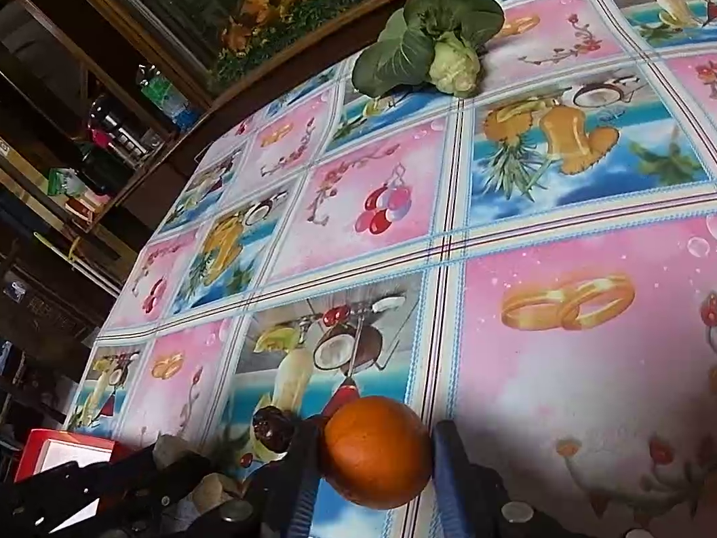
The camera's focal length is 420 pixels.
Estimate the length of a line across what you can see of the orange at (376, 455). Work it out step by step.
Physical span ~ 3.2 cm
Edges: (376, 395), (376, 509)
Span in the image = 509 - 395 = 114 px
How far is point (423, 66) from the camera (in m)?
0.265
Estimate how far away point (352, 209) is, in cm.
26.6
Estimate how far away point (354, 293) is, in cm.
21.8
